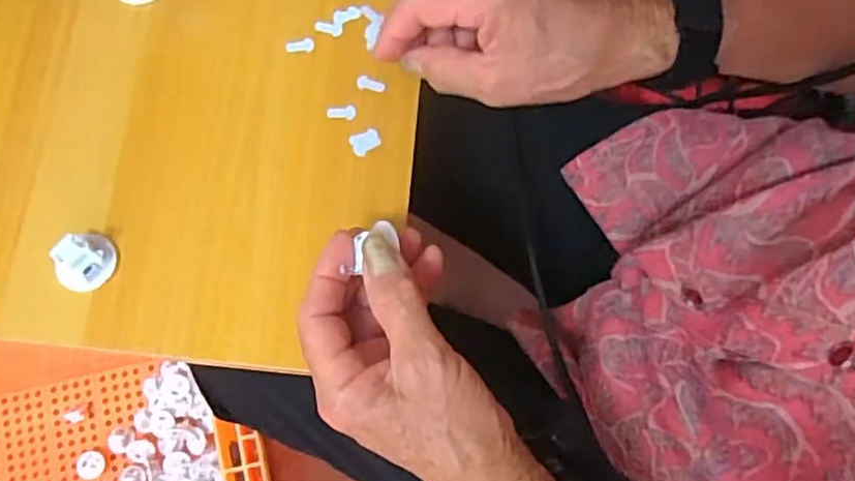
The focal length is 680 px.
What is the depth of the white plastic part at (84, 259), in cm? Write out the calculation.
Opposite edges: (50, 259), (119, 259)
True size ≈ 3.7 cm
Apparent size = 119 - 50 = 69 px
Distance from the camera = focal length * true size / apparent size = 680 * 3.7 / 69 = 36.5 cm
